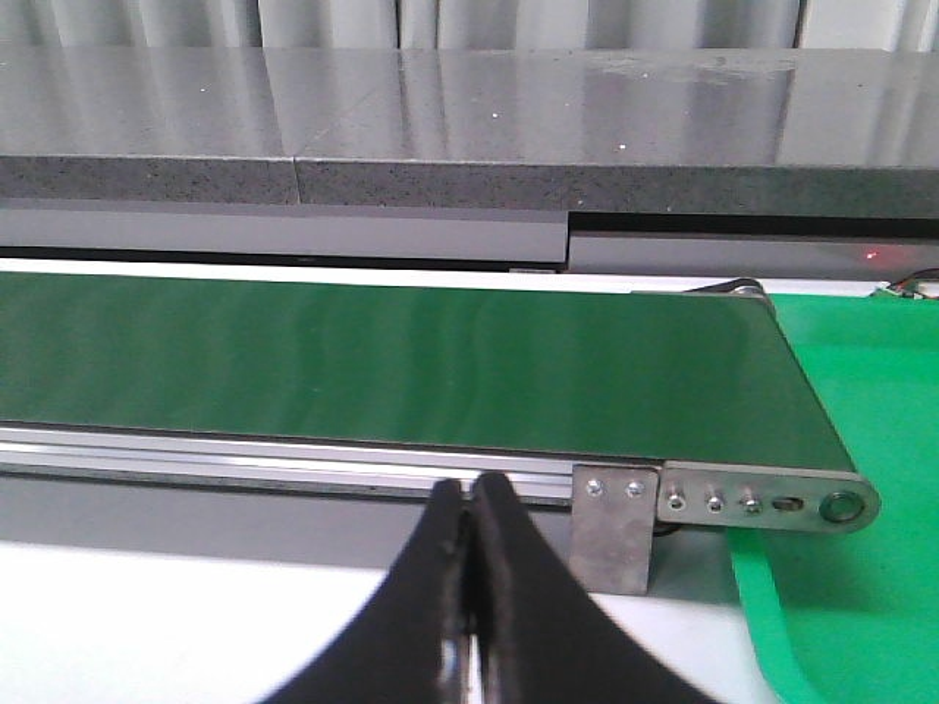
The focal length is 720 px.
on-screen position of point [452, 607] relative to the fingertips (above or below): Below.
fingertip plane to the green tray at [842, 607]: 15.0cm.
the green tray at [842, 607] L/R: Right.
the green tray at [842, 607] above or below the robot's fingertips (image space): Below.
